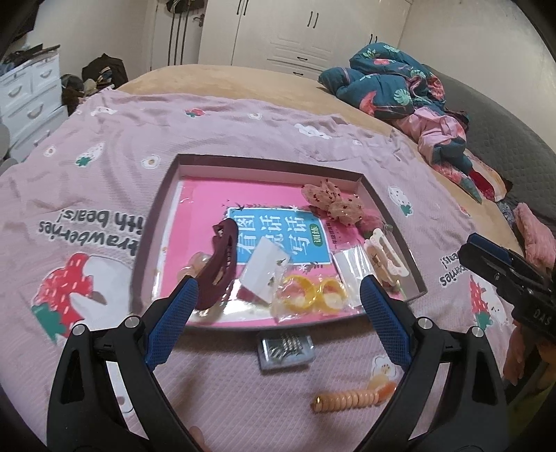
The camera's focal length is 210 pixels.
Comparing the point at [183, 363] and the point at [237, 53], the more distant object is the point at [237, 53].
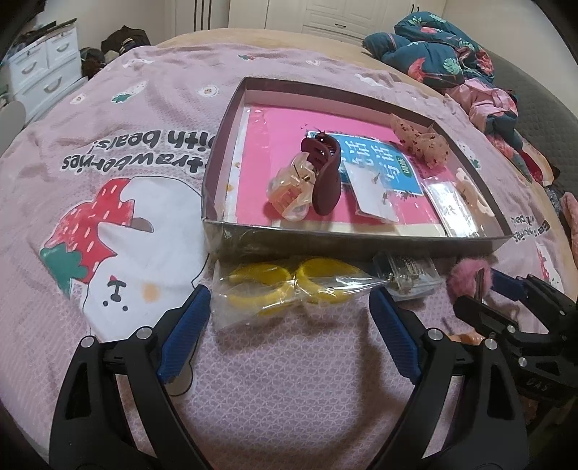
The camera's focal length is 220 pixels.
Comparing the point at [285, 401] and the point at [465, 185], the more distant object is the point at [465, 185].
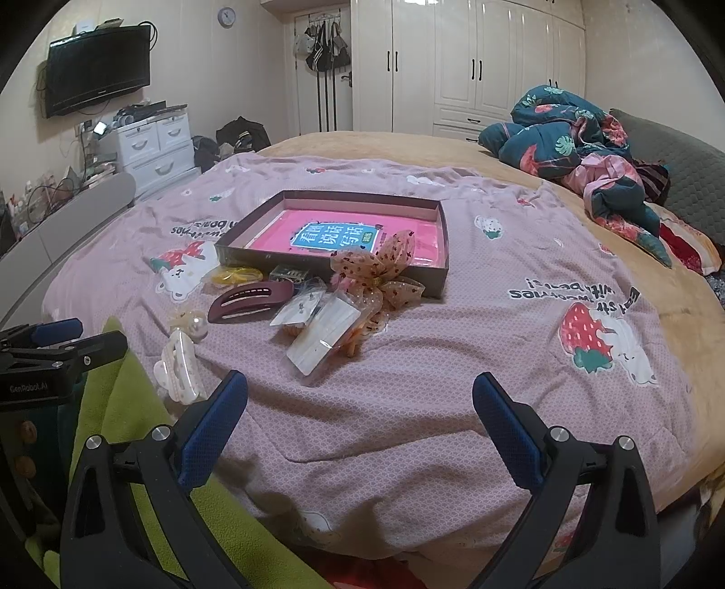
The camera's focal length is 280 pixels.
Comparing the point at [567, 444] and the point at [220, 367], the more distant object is the point at [220, 367].
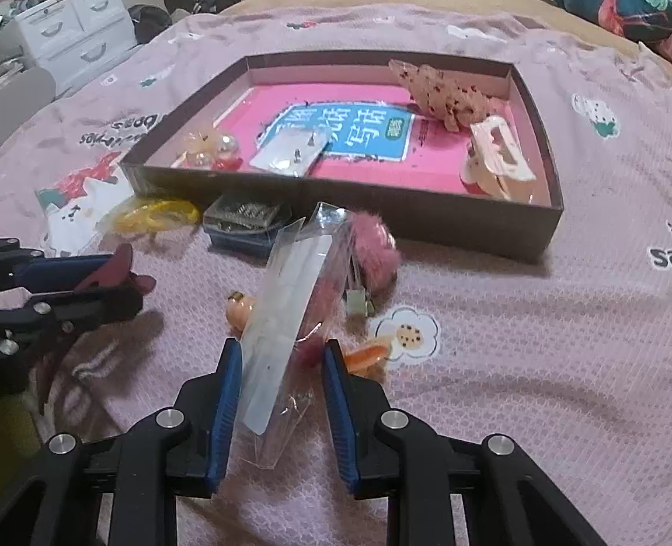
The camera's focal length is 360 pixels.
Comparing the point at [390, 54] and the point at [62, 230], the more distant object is the point at [390, 54].
